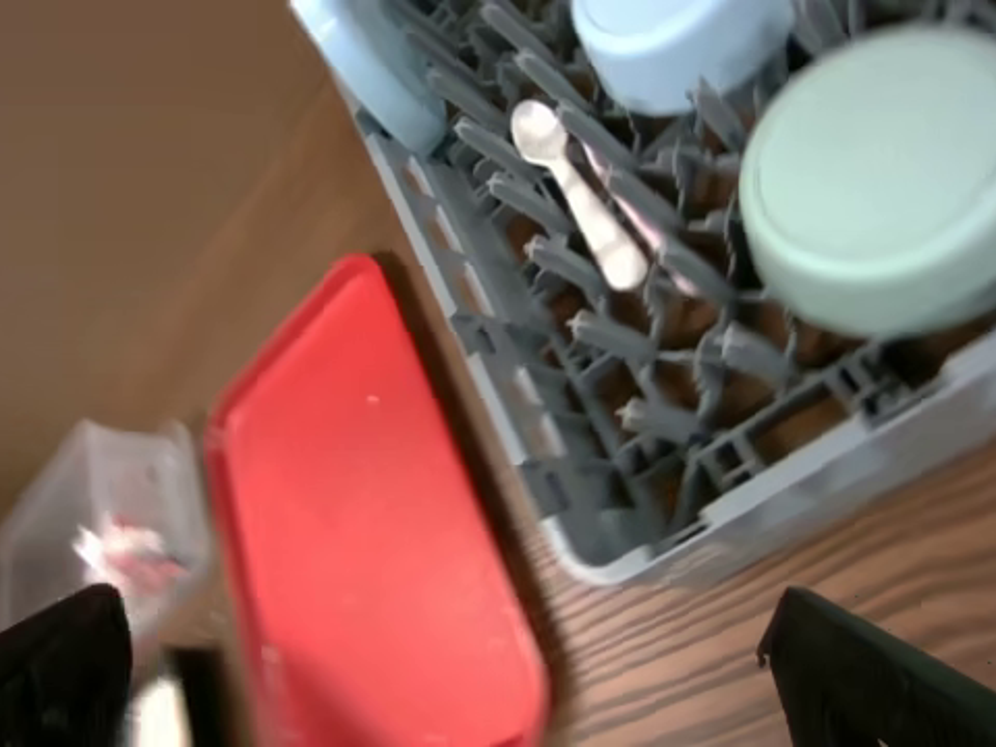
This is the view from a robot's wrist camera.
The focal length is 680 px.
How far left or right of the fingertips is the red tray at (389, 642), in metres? 0.047 m to the left
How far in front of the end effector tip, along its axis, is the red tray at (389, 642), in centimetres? roughly 29.7 cm
